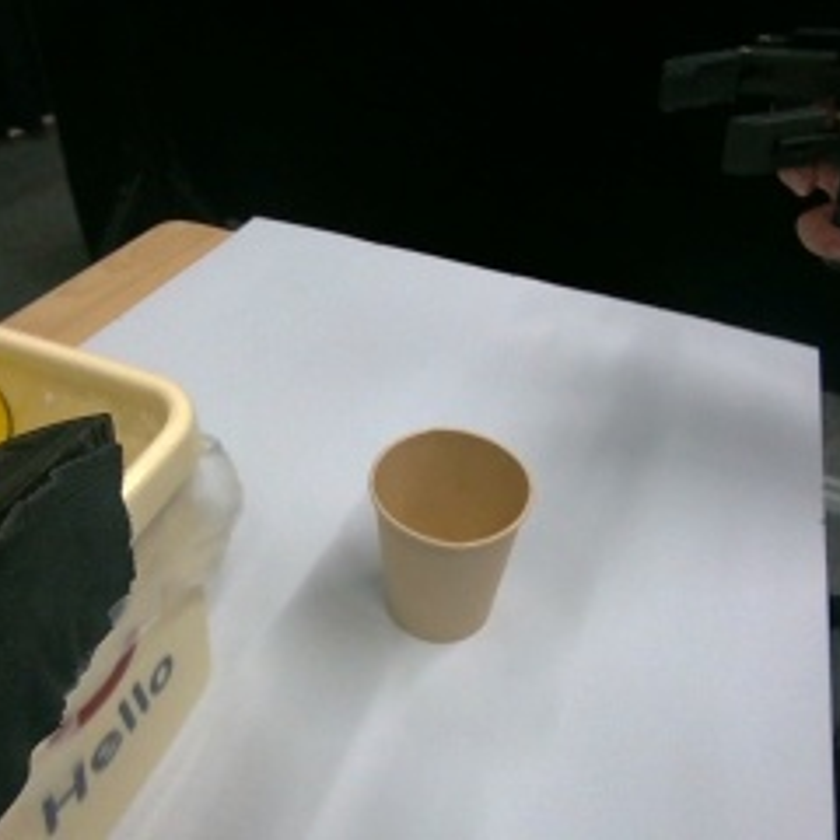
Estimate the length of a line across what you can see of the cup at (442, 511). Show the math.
True size ≈ 9.6 cm
Edges: (401, 623), (471, 433)
Size in the image = sqrt((471 - 401)^2 + (623 - 433)^2) = 202 px
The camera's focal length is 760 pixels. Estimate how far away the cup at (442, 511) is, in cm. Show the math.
Depth = focal length * true size / size in the image = 760 * 9.6 / 202 = 36.1 cm
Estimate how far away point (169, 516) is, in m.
0.26
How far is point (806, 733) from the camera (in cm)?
33.9
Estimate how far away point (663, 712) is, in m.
0.34
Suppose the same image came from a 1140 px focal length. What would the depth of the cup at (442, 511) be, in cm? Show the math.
Depth = focal length * true size / size in the image = 1140 * 9.6 / 202 = 54.2 cm
